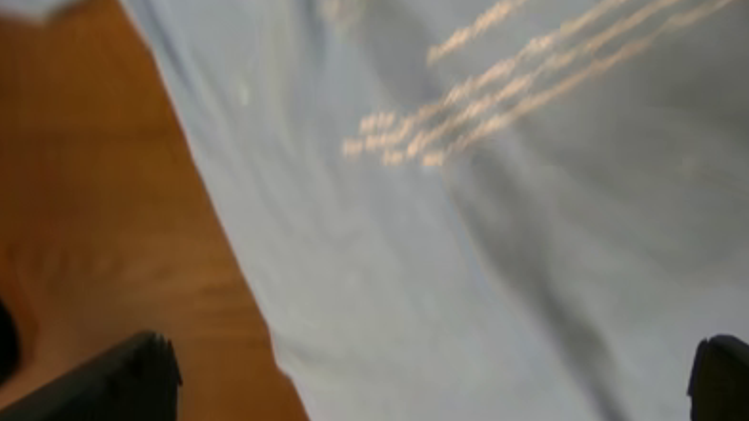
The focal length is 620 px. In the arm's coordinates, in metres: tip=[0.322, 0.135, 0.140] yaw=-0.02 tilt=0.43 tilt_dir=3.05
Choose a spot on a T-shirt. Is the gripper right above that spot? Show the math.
T-shirt: at (601, 54)
Going straight down, the gripper lands at: (611, 90)
Offset right in the picture ≈ -0.005 m
Offset up in the picture ≈ 0.013 m
Picture right, in the arm's axes = (cos(yaw), sin(yaw)) = (cos(-0.02), sin(-0.02)) = (1.000, -0.020)
Picture up, in the arm's axes = (-sin(yaw), cos(yaw)) = (0.020, 1.000)
Move = offset right × picture right + offset up × picture up = -0.005 × (1.000, -0.020) + 0.013 × (0.020, 1.000) = (-0.005, 0.013) m
Goal = tip + move = (0.322, 0.135) + (-0.005, 0.013) = (0.317, 0.148) m
Distance to move = √((-0.005)² + 0.013²) = 0.014 m
Lined up (within 0.02 m)? 0.014 < 0.02, so yes
